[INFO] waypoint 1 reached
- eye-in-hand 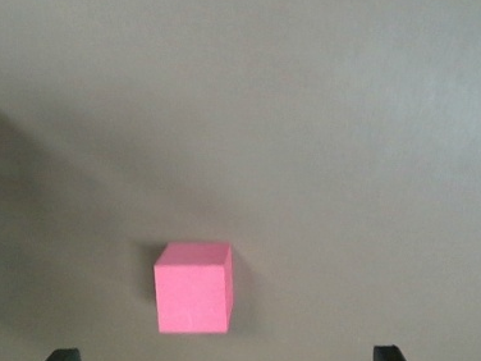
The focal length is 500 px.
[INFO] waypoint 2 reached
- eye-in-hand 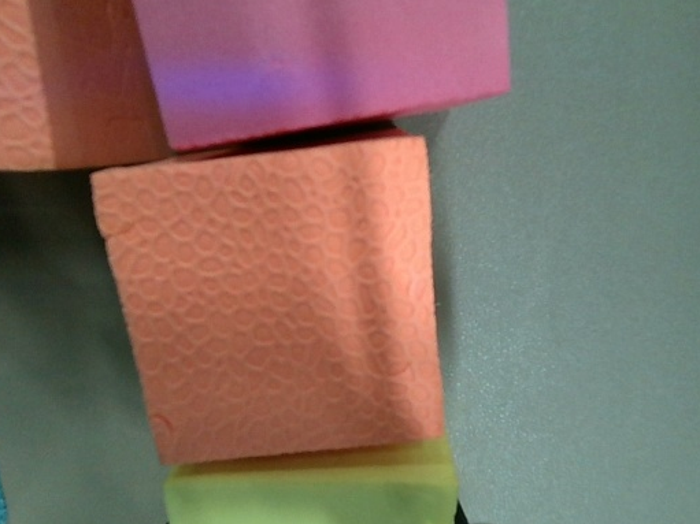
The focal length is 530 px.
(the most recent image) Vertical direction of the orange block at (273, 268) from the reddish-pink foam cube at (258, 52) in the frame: down
